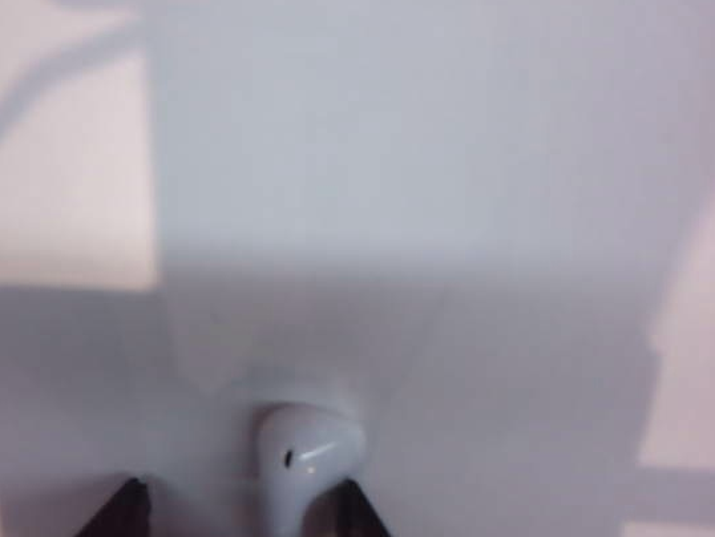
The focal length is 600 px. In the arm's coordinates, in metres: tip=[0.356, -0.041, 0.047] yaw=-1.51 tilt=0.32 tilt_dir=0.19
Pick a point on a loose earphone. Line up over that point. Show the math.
Loose earphone: at (303, 465)
Where the gripper would land: (246, 504)
Offset right in the image ~ 0.009 m
Offset up in the image ~ 0.009 m
Image right, in the arm's axes = (cos(yaw), sin(yaw)) = (cos(-1.51), sin(-1.51)) = (0.061, -0.998)
Image up, in the arm's axes = (-sin(yaw), cos(yaw)) = (0.998, 0.061)
Move = offset right * image right + offset up * image up = 0.009 * (0.061, -0.998) + 0.009 * (0.998, 0.061) = (0.010, -0.008) m
Target = tip + move = (0.356, -0.041) + (0.010, -0.008) = (0.366, -0.049) m
Length of the move = sqrt(0.010**2 + (-0.008)**2) = 0.013 m
Lined up already (within 0.02 m)? 0.013 < 0.02, so yes
